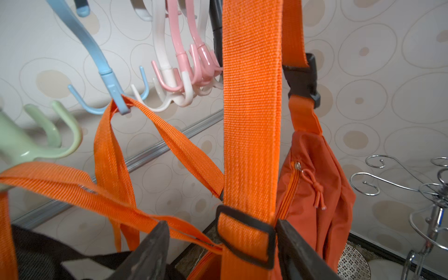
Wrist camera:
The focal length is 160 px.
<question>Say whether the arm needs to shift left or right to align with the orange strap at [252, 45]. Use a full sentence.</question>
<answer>To line up with the orange strap at [252, 45], the gripper must shift right.</answer>
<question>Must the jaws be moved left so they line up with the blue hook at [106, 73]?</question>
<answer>Yes</answer>
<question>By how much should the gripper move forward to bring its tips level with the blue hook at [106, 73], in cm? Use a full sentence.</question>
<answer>Moving straight along its axis, the tool tip reaches the level of the blue hook at [106, 73] after 9.4 centimeters.</answer>
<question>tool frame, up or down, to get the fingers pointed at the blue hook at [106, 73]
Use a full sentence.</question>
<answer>To aim directly at the blue hook at [106, 73], the end effector must shift, in its own frame, up.</answer>
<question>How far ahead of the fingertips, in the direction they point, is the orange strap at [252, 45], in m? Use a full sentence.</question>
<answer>Looking down the gripper's axis, the fingertips are behind the orange strap at [252, 45] by 0.025 meters.</answer>
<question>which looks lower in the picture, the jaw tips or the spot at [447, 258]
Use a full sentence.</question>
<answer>The spot at [447, 258] is lower in the picture.</answer>
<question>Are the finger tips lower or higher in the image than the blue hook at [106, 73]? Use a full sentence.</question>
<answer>In the image, the finger tips appear lower than the blue hook at [106, 73].</answer>
